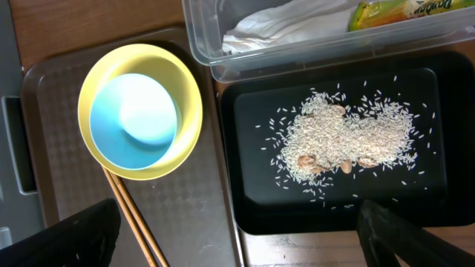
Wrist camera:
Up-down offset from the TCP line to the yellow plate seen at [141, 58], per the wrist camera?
1 inch up
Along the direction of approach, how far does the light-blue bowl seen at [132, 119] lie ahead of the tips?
10 inches
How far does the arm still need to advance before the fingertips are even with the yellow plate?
11 inches
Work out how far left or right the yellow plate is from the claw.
5 inches to the left
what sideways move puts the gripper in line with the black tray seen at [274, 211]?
2 inches to the right
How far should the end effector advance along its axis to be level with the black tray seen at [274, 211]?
7 inches
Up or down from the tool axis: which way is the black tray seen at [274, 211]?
Down
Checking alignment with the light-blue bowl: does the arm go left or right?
Left
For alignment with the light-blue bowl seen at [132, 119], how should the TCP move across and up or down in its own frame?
6 inches to the left / 2 inches down
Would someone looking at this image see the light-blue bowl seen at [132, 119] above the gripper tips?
Yes
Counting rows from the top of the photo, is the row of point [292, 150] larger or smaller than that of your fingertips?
Smaller
